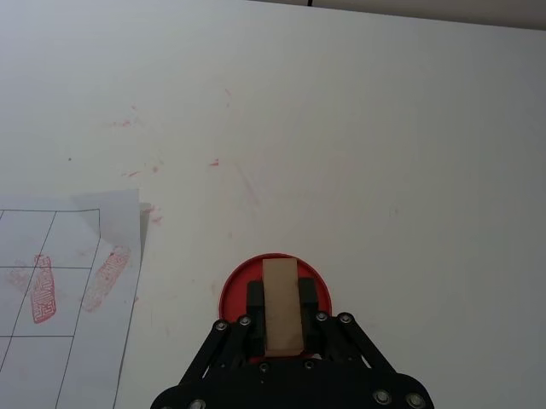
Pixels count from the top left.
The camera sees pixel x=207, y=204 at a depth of 24cm.
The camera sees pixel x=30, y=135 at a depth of 25cm.
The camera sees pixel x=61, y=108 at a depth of 27cm.
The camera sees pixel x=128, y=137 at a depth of 26cm.
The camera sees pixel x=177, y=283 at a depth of 21cm.
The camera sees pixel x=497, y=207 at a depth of 26cm.
